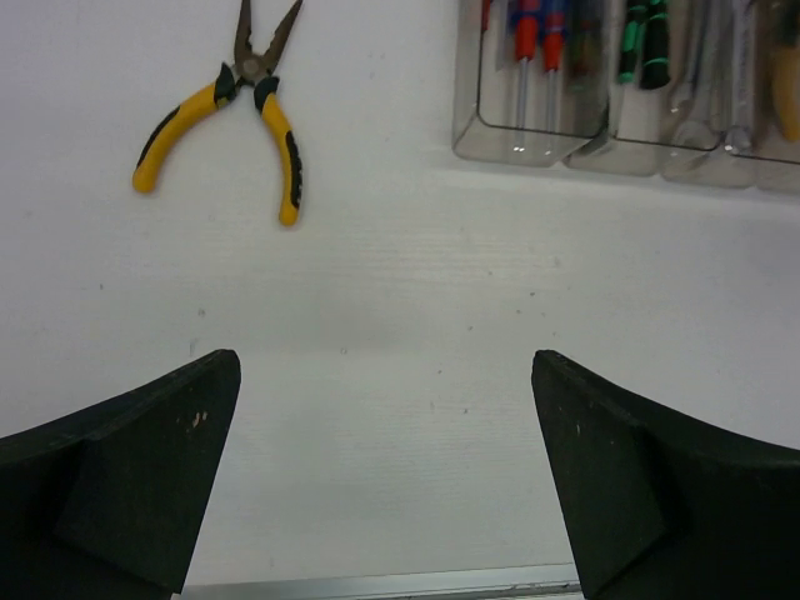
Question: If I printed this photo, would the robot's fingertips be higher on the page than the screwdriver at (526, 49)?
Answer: No.

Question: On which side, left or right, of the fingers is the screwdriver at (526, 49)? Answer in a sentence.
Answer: In the photo, the screwdriver at (526, 49) is found to the right of the gripper.

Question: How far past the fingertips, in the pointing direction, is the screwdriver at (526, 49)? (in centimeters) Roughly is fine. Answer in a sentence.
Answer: The forward offset of the screwdriver at (526, 49) from the gripper's fingertips along the approach axis is 25 centimeters.

